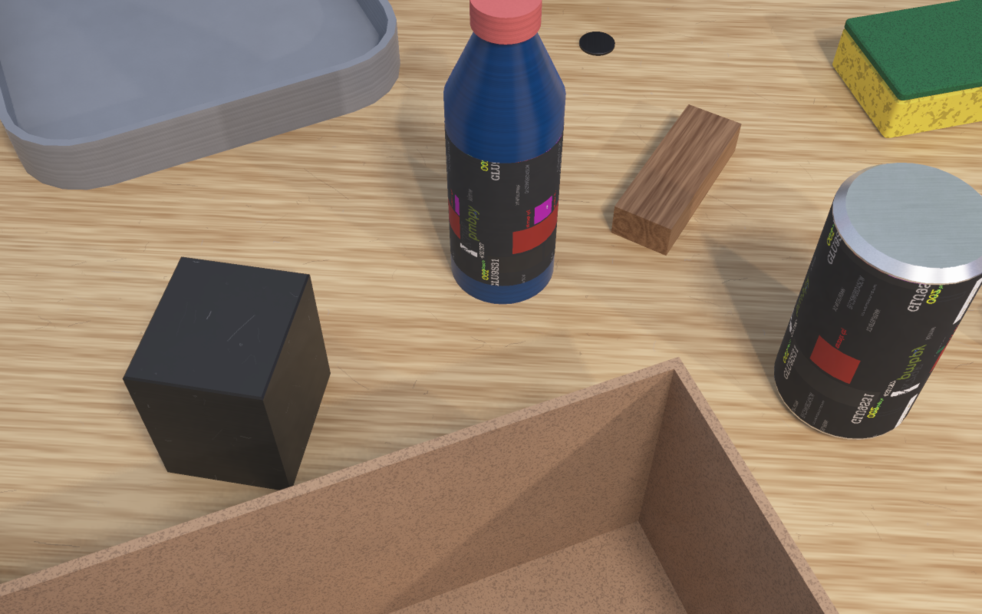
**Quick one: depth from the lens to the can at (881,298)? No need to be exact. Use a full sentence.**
The camera sees the can at (881,298) at a depth of 415 mm.

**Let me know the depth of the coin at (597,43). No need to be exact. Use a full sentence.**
The z-distance from the camera to the coin at (597,43) is 677 mm.

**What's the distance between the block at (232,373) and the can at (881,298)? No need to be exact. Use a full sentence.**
The straight-line distance between the block at (232,373) and the can at (881,298) is 261 mm.

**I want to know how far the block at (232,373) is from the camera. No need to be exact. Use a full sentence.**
The scene depth at the block at (232,373) is 425 mm.

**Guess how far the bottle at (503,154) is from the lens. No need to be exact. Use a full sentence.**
The range from the camera to the bottle at (503,154) is 463 mm.

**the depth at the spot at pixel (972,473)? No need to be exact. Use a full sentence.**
The distance between the lens and the spot at pixel (972,473) is 483 mm.

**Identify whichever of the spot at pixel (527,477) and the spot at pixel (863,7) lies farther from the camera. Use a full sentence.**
Of the spot at pixel (527,477) and the spot at pixel (863,7), the more distant from the viewpoint is the spot at pixel (863,7).

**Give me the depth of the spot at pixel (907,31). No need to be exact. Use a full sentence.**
Measured from the camera, the spot at pixel (907,31) is 631 mm away.

